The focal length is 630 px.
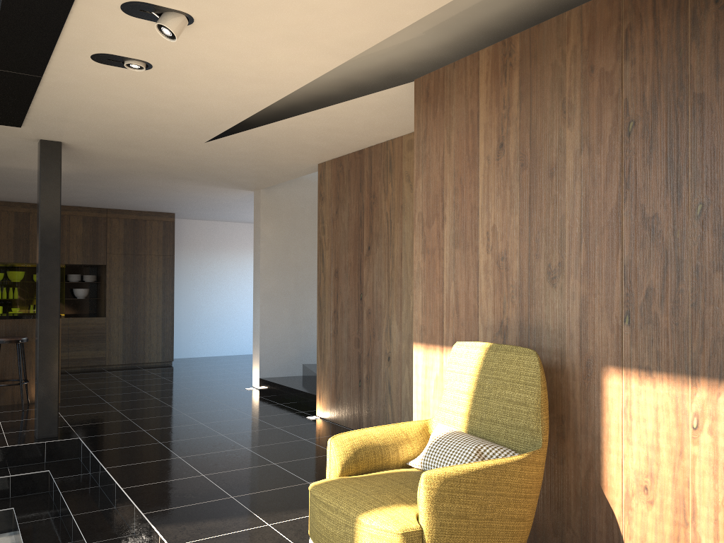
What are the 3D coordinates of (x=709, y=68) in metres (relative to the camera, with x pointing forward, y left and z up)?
(2.42, -1.34, 0.82)

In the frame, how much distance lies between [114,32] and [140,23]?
200 millimetres

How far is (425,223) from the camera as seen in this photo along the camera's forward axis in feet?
12.7

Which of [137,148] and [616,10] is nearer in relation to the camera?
[616,10]

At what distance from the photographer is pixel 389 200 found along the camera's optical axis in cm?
559

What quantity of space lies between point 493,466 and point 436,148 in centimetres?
201

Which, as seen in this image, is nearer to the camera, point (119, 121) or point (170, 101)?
point (170, 101)

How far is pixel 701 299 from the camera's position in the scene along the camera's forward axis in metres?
2.44

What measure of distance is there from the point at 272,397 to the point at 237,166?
2876mm

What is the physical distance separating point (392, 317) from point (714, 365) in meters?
3.32

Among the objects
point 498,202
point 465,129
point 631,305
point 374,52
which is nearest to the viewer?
point 631,305

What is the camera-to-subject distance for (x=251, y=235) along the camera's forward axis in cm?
1292

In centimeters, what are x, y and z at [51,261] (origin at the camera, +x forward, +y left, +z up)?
(568, 282, 17)

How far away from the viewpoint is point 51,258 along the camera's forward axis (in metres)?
5.68

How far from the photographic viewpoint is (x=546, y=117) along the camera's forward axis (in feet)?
10.1

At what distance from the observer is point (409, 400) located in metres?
5.31

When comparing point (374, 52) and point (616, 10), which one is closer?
point (616, 10)

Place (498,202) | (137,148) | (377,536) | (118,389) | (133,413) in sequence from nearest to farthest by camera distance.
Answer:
(377,536)
(498,202)
(137,148)
(133,413)
(118,389)

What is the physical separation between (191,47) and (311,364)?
5720mm

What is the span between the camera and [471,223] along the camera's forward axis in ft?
11.6

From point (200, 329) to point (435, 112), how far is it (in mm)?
9461

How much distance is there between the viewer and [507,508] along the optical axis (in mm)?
2534

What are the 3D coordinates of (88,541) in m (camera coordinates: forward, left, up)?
(3.81, 1.66, -1.59)
